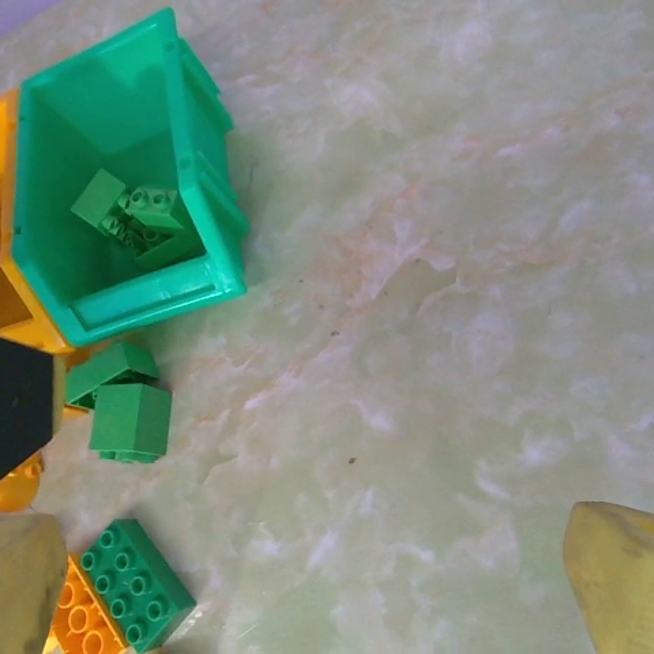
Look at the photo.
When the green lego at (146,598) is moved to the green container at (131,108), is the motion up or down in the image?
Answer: up
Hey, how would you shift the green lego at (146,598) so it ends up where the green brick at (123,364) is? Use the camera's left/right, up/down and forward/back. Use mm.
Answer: 24 to the left; 121 up; 37 forward
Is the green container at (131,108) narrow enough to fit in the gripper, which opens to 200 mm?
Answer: Yes.
